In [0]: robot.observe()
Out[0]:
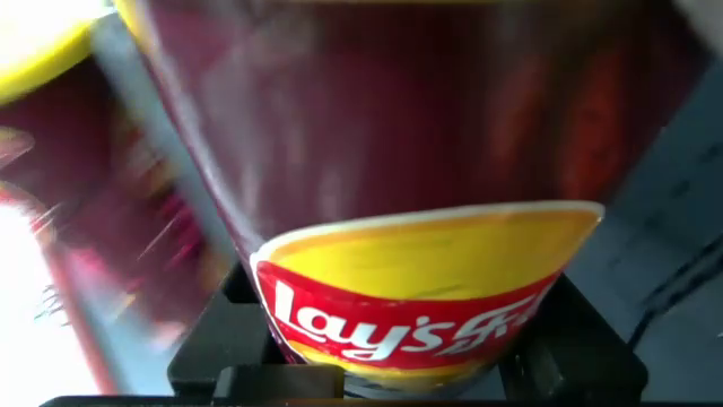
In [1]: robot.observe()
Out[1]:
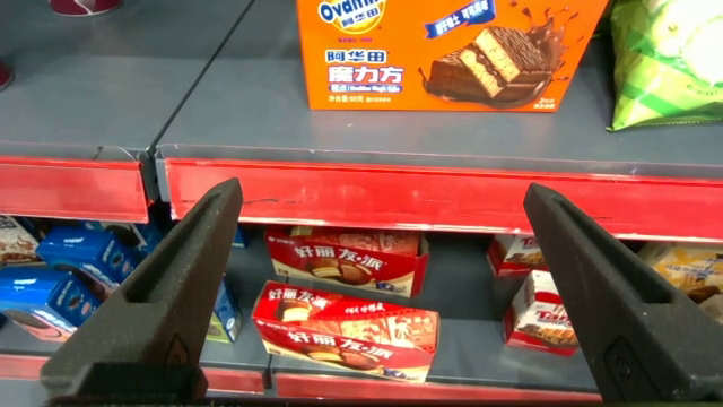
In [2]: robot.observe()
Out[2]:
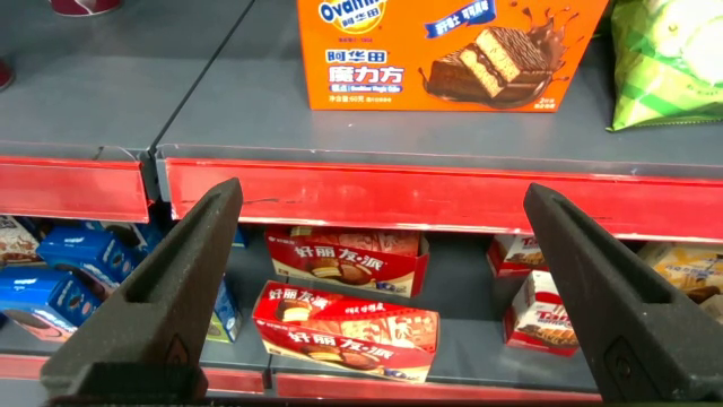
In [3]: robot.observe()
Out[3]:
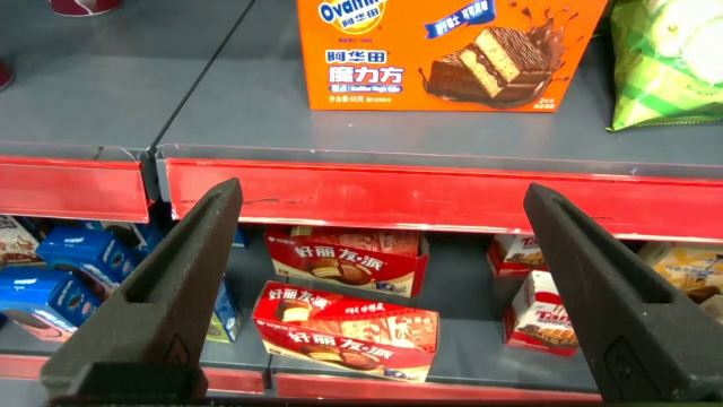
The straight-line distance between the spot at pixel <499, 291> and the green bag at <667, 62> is 47 centimetres.
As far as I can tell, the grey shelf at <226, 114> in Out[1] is 27 centimetres from the camera.
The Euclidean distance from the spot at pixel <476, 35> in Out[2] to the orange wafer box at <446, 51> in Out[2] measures 2 centimetres.
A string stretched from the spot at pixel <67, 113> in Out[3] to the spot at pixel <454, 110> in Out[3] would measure 28 centimetres.
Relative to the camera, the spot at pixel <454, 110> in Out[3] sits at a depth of 27 centimetres.
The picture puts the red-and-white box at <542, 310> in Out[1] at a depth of 50 centimetres.
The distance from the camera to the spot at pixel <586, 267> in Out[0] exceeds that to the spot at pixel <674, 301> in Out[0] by 4 centimetres.
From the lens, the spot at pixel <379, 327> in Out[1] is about 48 centimetres away.
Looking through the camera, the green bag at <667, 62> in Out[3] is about 24 centimetres away.
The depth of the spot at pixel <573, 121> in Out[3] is 26 centimetres.
